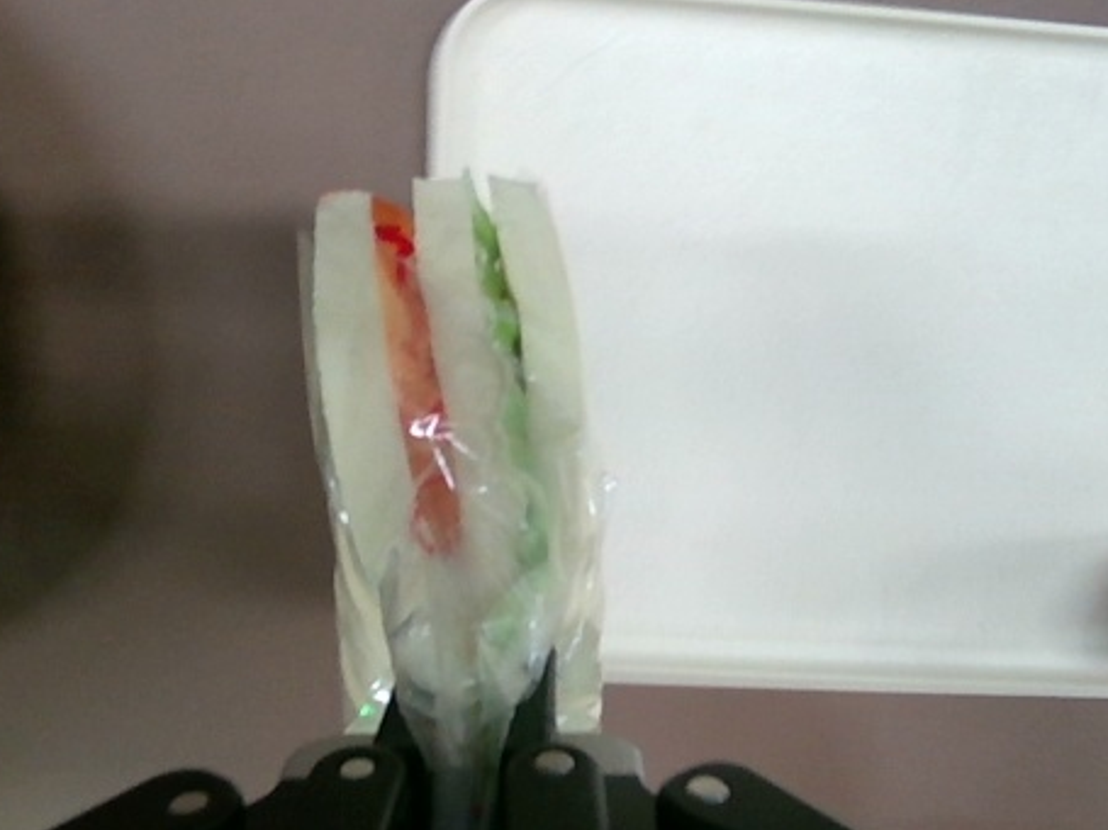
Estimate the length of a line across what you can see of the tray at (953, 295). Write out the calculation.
Actual size ≈ 27.6 cm
Opposite edges: (886, 690), (906, 11)
Size in the image = √((906 - 886)² + (690 - 11)²) = 679 px
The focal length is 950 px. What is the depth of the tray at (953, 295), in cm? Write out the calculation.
Distance = focal length × actual size / size in the image = 950 × 27.6 / 679 = 38.6 cm
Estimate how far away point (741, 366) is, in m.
0.360
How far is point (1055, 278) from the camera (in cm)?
35.4
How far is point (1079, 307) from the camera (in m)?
0.358
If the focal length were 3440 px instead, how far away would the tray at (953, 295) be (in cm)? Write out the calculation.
Distance = focal length × actual size / size in the image = 3440 × 27.6 / 679 = 139.8 cm
